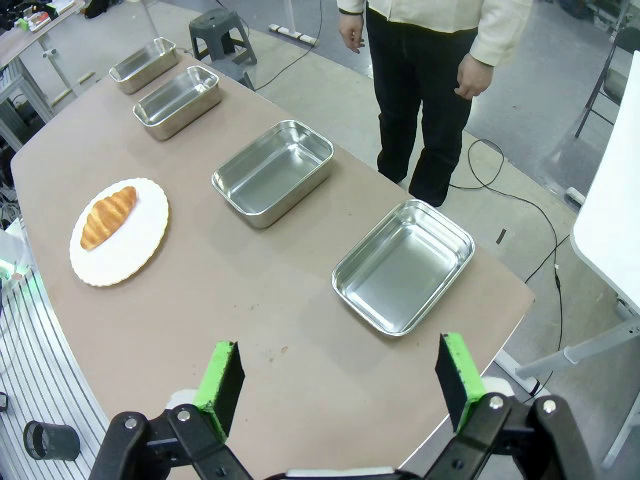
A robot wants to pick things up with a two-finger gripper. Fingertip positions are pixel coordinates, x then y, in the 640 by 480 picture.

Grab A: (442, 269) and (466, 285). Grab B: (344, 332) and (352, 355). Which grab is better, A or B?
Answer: A

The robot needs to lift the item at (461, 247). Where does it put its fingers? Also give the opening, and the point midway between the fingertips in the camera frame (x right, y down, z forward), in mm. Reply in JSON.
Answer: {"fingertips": [[427, 291], [443, 305]], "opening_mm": 31, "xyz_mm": [158, 71, 478]}

